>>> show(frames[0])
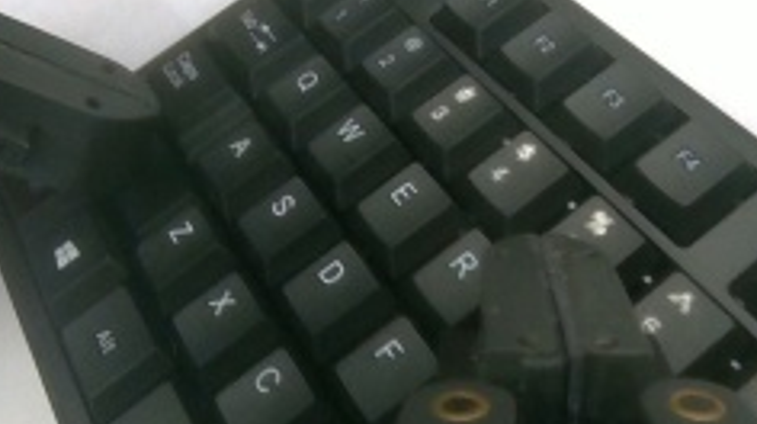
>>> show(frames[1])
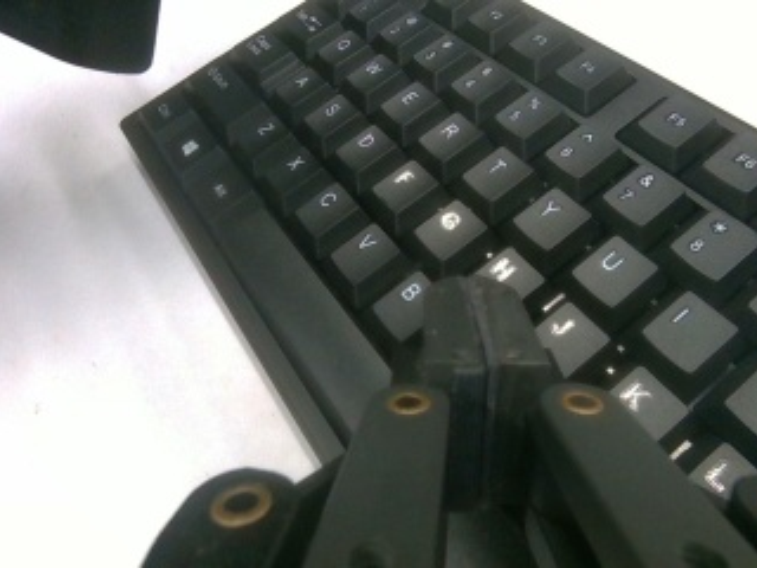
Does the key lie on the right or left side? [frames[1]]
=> right
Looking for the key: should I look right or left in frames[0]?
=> left
